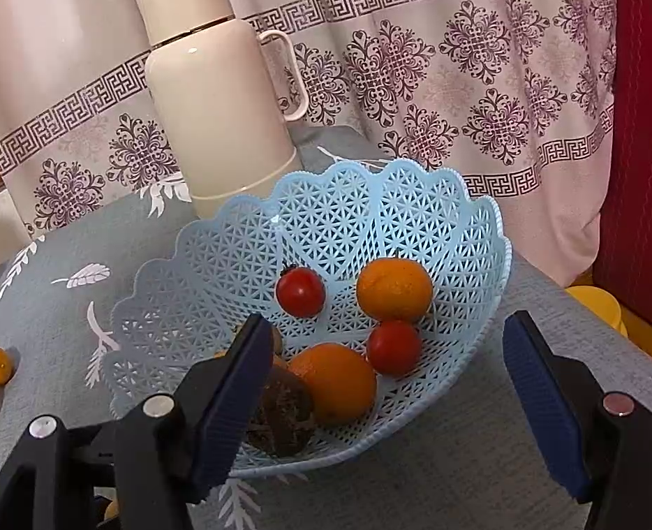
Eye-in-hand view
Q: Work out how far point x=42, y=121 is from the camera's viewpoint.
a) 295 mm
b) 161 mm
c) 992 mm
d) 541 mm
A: d
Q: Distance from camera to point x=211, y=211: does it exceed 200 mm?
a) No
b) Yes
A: b
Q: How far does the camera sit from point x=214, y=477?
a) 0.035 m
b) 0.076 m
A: b
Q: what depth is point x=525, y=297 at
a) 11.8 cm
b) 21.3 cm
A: b
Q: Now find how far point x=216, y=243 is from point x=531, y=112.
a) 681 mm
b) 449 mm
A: a
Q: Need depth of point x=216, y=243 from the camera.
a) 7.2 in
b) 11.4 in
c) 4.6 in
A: b
